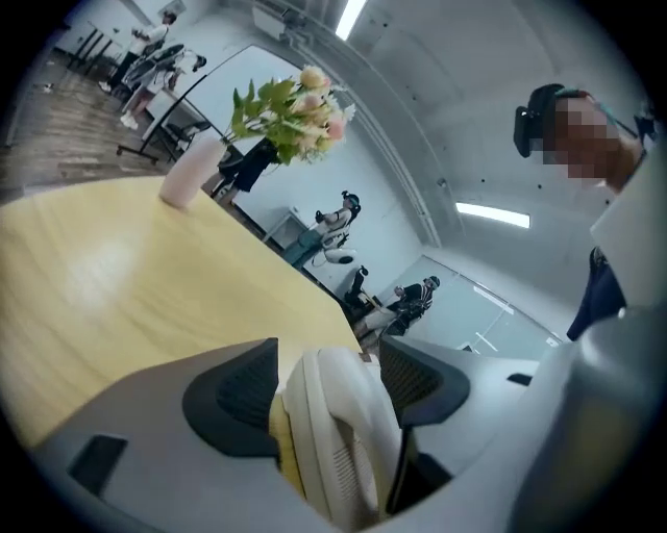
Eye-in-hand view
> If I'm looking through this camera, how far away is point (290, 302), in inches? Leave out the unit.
12.2
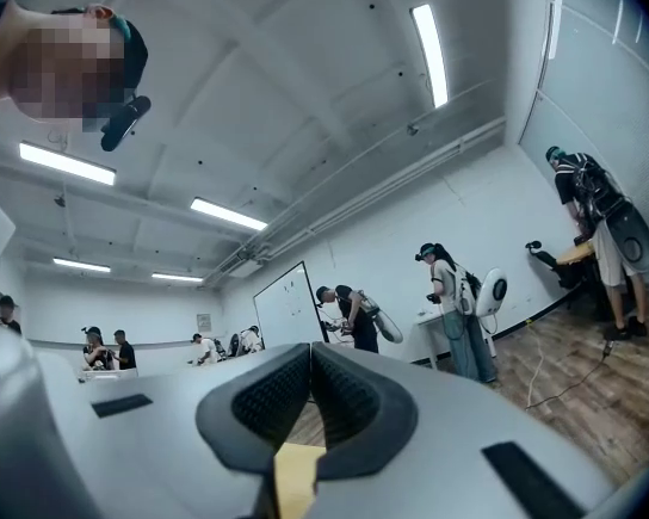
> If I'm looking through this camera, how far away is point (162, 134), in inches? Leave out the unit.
62.1
